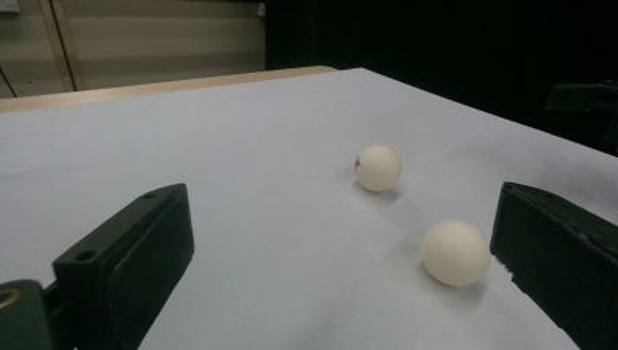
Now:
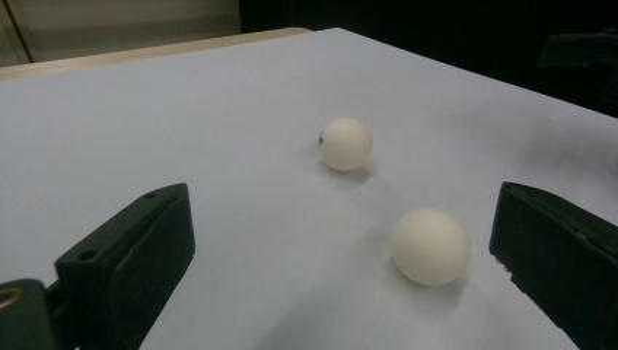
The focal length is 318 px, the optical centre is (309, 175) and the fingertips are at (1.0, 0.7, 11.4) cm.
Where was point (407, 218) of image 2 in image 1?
[435, 228]
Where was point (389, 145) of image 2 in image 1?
[415, 172]
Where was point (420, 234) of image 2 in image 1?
[448, 240]
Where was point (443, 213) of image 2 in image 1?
[467, 225]
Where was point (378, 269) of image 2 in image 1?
[407, 273]
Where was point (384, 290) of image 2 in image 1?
[415, 289]
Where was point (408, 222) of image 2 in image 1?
[437, 231]
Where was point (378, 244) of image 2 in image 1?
[408, 252]
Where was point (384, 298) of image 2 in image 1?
[415, 295]
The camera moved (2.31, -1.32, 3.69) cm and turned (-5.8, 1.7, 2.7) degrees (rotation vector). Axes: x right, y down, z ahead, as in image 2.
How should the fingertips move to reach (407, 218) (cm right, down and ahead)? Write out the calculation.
Same point in image 1: (435, 228)
Lens distortion: small
With the camera's turn undone = (435, 228) rotated by (5.8, -1.7, -2.7) degrees = (424, 189)
Parallax in y = 189 − 218 = -29 px
Pixels from centre = 189 − 175 = 14 px
Depth = (focal length × move down − pixels from centre × move ahead) / parallax = (318 × (-1.32) − 14 × 3.69) / (-29) = (-419.76 − 51.66) / (-29) = -471.42 / (-29) = 16.3 cm
Right of the camera = (x − centre x) × depth / focal length = (407 − 309) × 16.3 / 318 = 5.0 cm
Down from the camera = (y − centre y) × depth / focal length = (218 − 175) × 16.3 / 318 = 2.2 cm
From the fingertips = (right, down, depth) − fingertips = (5.0, 2.2, 16.3) − (1.0, 0.7, 11.4) = (4.0, 1.5, 4.9) cm
Between the fingers? no
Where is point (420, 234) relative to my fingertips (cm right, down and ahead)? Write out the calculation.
Same point in image 1: (448, 240)
Lens distortion: small
With the camera's turn undone = (448, 240) rotated by (5.8, -1.7, -2.7) degrees = (437, 200)
Parallax in y = 200 − 234 = -34 px
Pixels from centre = 200 − 175 = 25 px
Depth = (focal length × move down − pixels from centre × move ahead) / parallax = (318 × (-1.32) − 25 × 3.69) / (-34) = (-419.76 − 92.25) / (-34) = -512.01 / (-34) = 15.1 cm
Right of the camera = (x − centre x) × depth / focal length = (420 − 309) × 15.1 / 318 = 5.3 cm
Down from the camera = (y − centre y) × depth / focal length = (234 − 175) × 15.1 / 318 = 2.8 cm
From the fingertips = (right, down, depth) − fingertips = (5.3, 2.8, 15.1) − (1.0, 0.7, 11.4) = (4.3, 2.1, 3.7) cm
Between the fingers? no
